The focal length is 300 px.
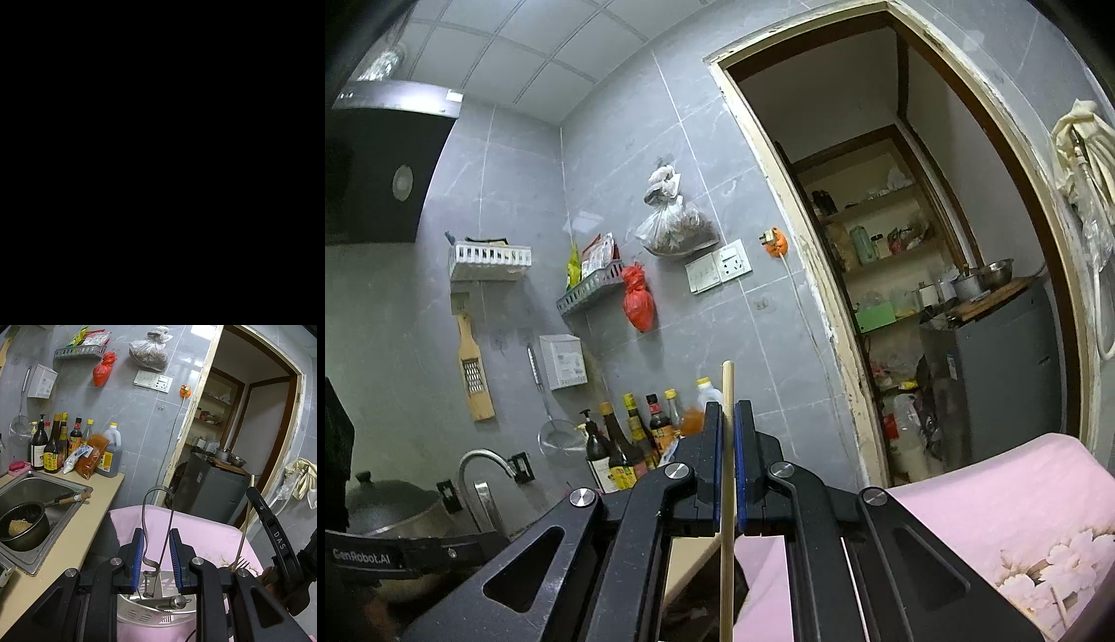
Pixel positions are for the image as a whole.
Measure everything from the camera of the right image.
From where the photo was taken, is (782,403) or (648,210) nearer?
(782,403)

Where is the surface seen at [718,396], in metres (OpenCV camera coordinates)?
(-0.007, 0.149, 0.705)

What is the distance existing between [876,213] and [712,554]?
2057mm

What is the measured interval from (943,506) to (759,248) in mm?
645

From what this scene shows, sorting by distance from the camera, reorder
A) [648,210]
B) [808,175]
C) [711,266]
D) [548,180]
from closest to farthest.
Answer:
[711,266] → [648,210] → [548,180] → [808,175]

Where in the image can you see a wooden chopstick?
(727, 445)

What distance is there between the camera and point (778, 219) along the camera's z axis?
0.680m

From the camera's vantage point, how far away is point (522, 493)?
599 millimetres

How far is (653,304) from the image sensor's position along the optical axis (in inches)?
32.90

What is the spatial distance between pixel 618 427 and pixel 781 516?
2.484 ft

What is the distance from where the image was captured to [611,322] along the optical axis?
949 mm

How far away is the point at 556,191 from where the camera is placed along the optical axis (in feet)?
3.321

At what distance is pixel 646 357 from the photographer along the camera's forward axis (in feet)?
2.924

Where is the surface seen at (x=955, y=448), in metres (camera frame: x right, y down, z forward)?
(1.057, 0.521, 1.007)

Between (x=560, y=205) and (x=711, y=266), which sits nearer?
(x=711, y=266)

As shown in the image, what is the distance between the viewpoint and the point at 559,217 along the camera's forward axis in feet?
3.291

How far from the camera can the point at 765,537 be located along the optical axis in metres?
0.385

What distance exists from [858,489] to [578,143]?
1597 millimetres
